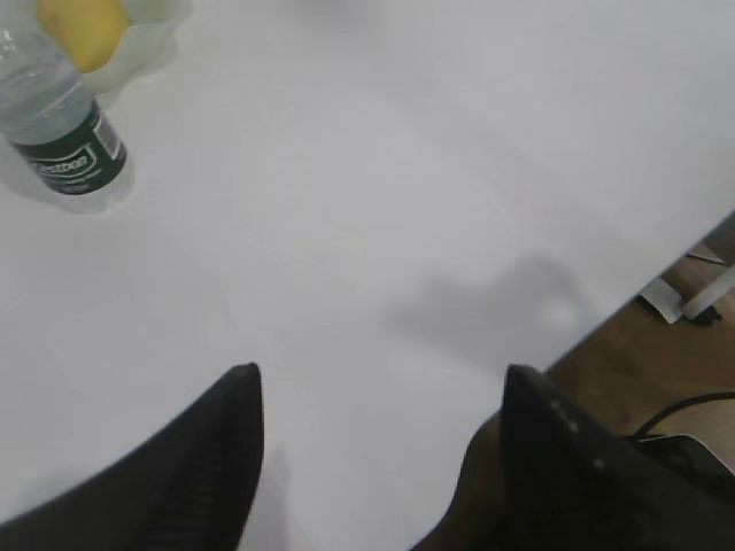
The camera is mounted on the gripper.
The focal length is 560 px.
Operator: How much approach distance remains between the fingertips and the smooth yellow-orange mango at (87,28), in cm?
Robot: 37.1
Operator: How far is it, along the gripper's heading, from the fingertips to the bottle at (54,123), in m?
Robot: 0.244
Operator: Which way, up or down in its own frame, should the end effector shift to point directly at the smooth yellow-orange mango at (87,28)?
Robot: up
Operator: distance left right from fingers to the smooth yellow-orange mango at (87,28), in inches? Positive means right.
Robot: -8.7
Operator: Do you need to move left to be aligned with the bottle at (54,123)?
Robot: Yes
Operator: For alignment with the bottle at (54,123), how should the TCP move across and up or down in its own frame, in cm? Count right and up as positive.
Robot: [-19.1, 2.4]
